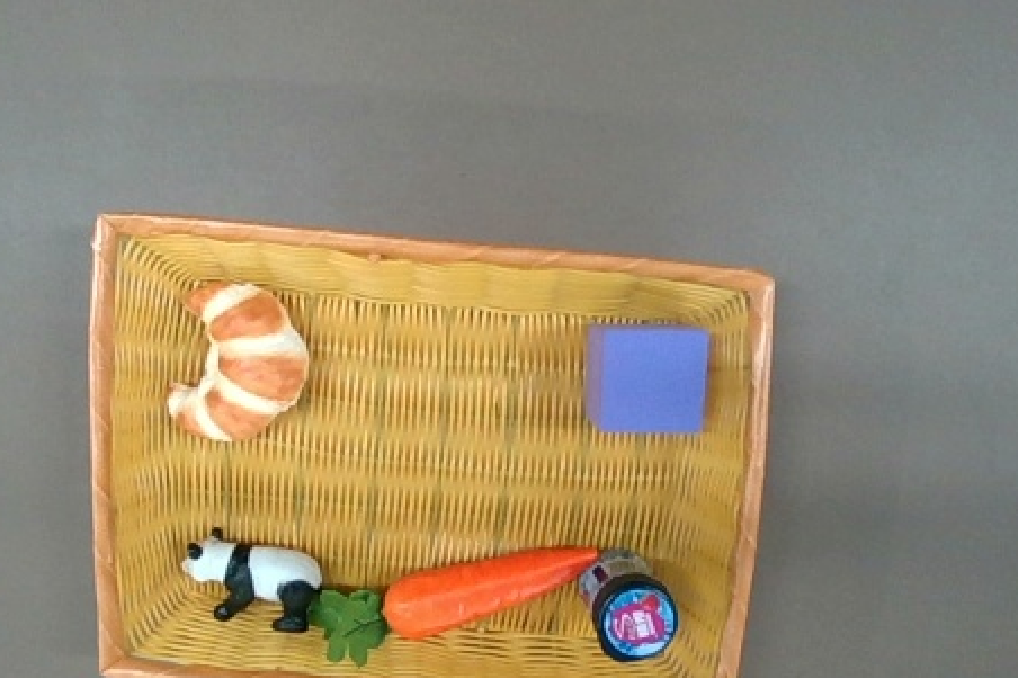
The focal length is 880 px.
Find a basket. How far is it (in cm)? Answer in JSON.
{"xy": [435, 442], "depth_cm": 57.5}
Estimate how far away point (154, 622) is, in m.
0.563
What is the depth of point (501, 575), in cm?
56.5
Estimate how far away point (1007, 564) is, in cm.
58.9
